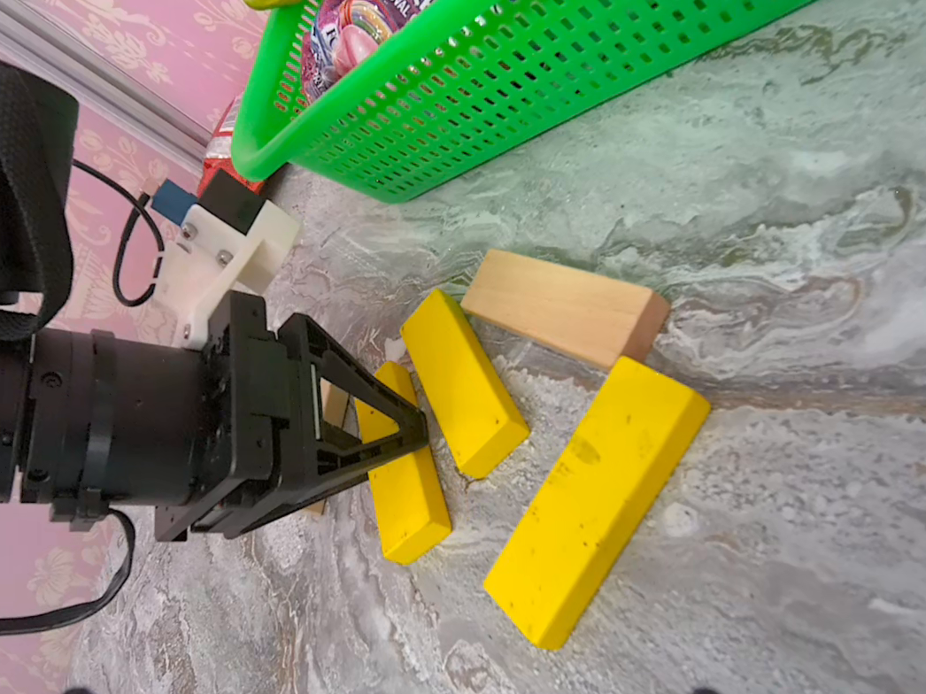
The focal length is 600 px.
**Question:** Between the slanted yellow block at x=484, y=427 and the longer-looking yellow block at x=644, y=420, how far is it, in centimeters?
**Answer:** 6.5

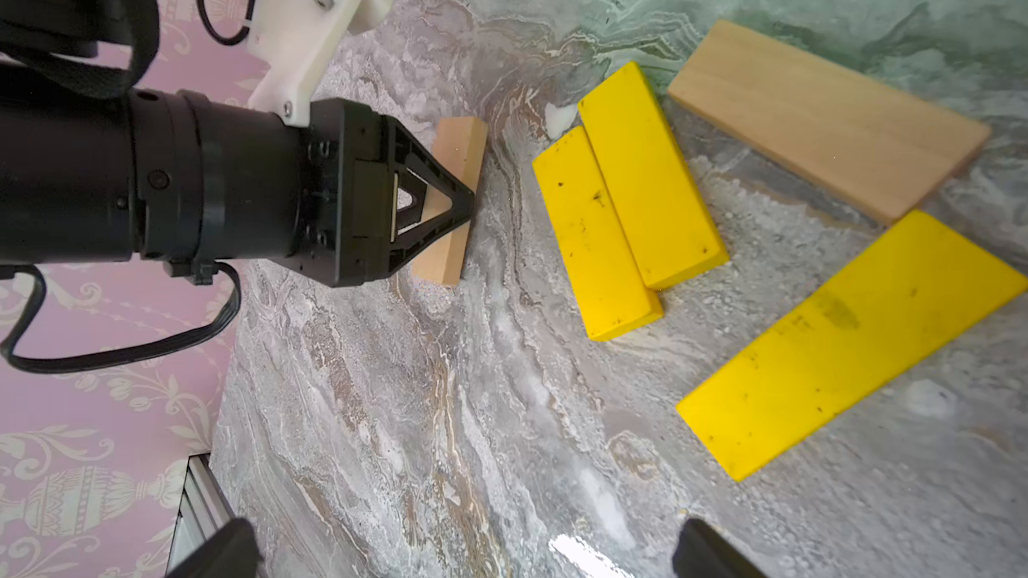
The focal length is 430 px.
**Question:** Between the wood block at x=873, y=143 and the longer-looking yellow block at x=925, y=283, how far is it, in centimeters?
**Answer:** 4.2

